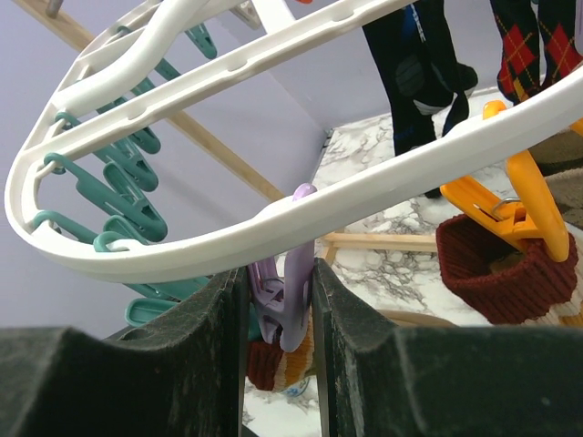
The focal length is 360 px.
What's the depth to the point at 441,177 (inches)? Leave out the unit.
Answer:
3.8
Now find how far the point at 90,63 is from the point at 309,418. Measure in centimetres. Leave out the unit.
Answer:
55.7
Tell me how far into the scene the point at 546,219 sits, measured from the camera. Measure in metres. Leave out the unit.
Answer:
0.118
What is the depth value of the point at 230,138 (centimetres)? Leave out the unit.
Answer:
78.5
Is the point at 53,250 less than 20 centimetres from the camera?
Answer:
yes
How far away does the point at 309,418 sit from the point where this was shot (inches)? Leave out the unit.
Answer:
22.3
